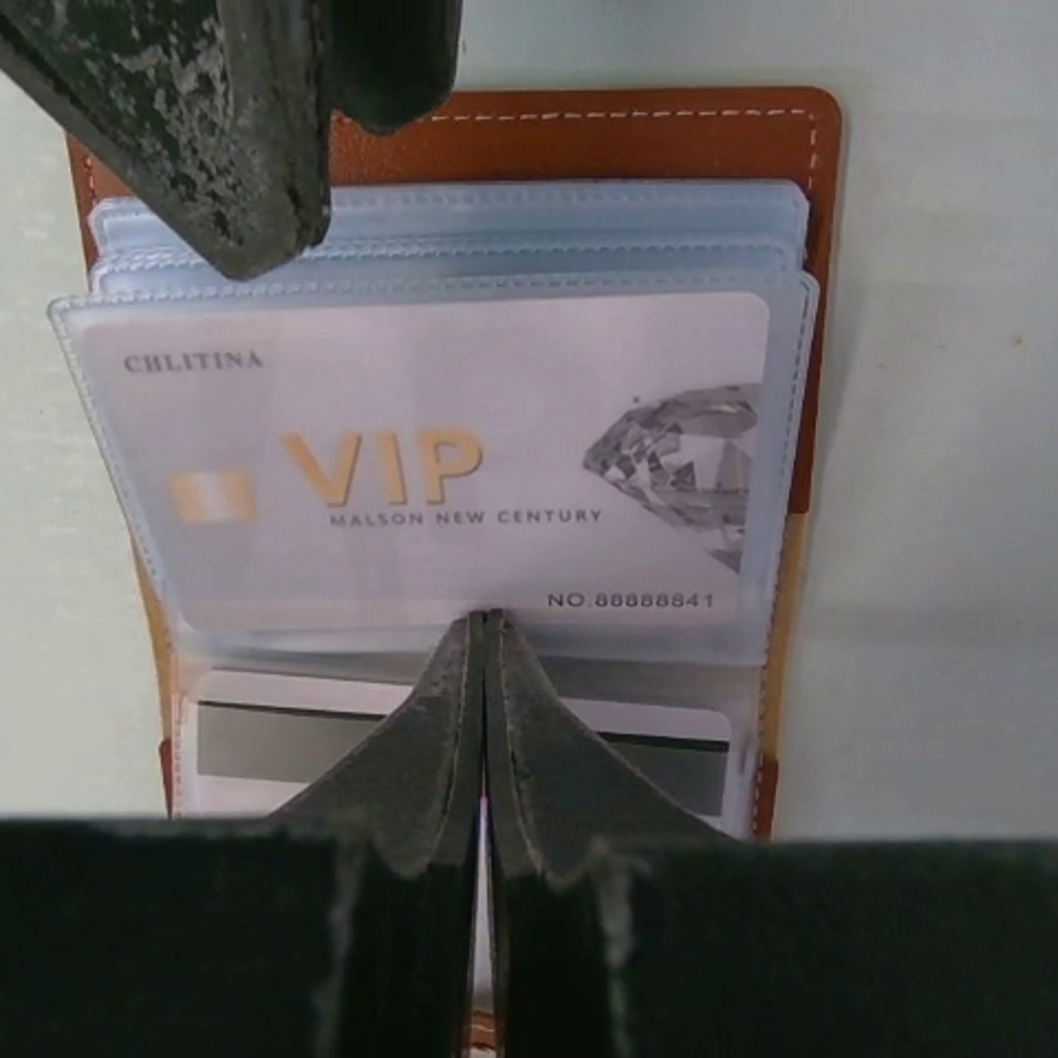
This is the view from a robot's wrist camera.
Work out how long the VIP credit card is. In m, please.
0.091 metres
